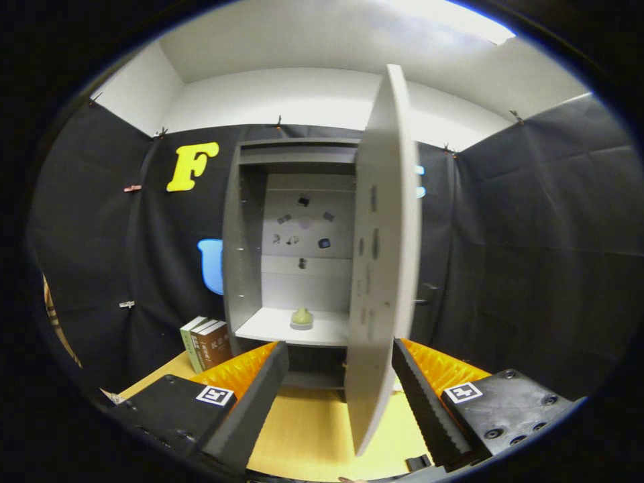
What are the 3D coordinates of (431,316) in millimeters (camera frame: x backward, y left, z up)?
(-1084, -625, -493)

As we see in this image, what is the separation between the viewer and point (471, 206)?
0.972m

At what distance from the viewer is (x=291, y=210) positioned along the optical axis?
835 millimetres

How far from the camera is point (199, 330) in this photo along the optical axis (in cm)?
62.4

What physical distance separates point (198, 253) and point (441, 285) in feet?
4.112

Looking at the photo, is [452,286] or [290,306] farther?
[452,286]

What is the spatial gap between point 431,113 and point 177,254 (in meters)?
1.703

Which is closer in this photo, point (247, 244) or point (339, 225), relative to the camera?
point (247, 244)

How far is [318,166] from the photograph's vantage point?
62.7cm

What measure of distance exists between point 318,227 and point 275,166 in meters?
0.318

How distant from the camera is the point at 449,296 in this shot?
3.538 feet

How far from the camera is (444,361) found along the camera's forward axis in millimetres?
95

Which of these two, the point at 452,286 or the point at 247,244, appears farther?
the point at 452,286

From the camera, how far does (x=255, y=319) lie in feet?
2.228

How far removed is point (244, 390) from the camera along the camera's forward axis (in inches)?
3.19

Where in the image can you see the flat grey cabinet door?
[383, 268]

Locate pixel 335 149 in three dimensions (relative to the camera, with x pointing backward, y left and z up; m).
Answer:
(-0.542, -0.030, 0.281)

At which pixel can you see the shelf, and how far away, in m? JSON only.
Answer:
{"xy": [272, 329], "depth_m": 0.609}

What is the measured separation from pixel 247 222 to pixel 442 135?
1224mm
